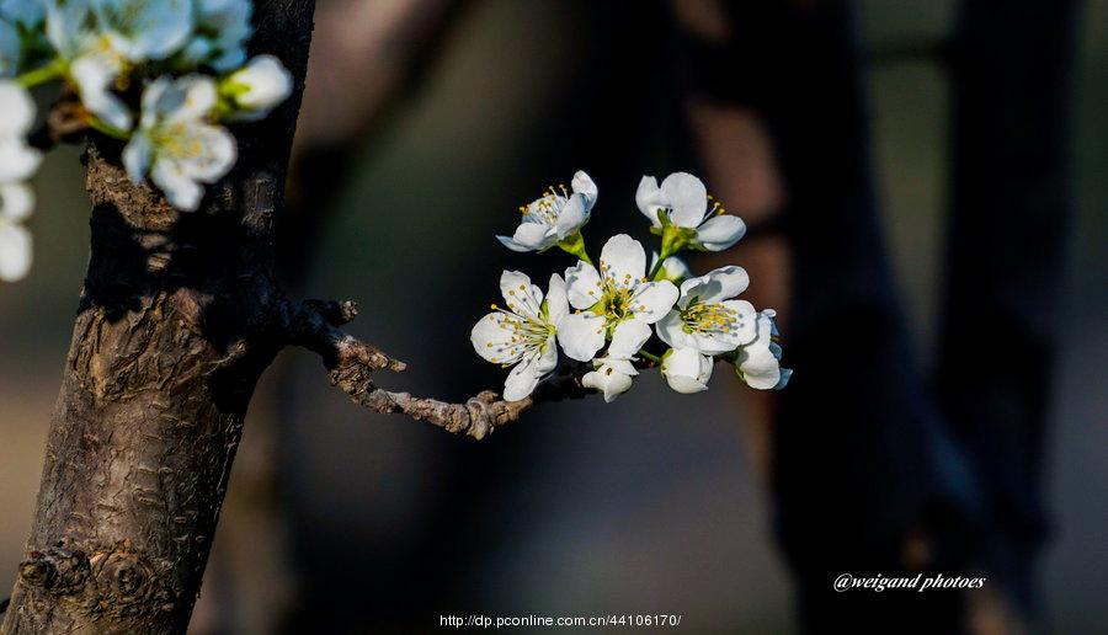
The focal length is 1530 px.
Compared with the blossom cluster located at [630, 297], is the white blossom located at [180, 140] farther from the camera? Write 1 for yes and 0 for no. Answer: 0
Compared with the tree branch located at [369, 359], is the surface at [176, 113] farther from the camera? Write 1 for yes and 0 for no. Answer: 0
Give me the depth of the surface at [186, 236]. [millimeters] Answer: 277 mm.
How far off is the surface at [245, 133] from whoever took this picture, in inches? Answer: 11.0 in.
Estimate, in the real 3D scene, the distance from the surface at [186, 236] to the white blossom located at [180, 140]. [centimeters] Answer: 4.4 cm.
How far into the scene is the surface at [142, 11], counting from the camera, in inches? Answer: 9.0 in.
